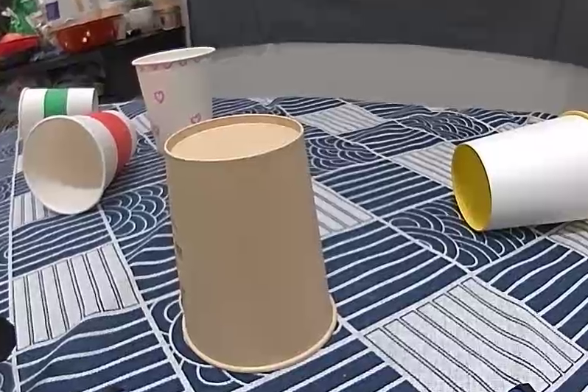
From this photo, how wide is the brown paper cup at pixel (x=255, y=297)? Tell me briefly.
Looks like 0.053 metres.
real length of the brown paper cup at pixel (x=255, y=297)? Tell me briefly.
Roughly 0.101 metres.
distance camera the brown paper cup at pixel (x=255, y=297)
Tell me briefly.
Maybe 0.162 metres.
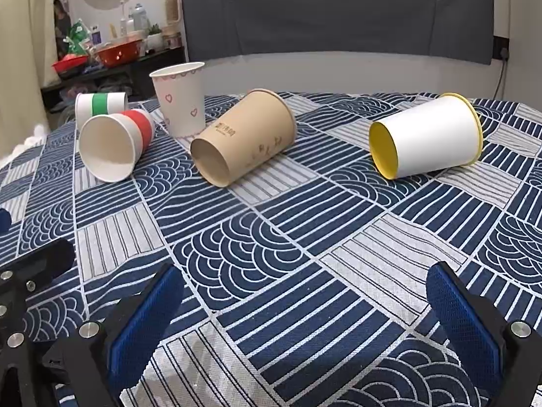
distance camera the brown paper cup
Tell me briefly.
Maybe 0.257 metres.
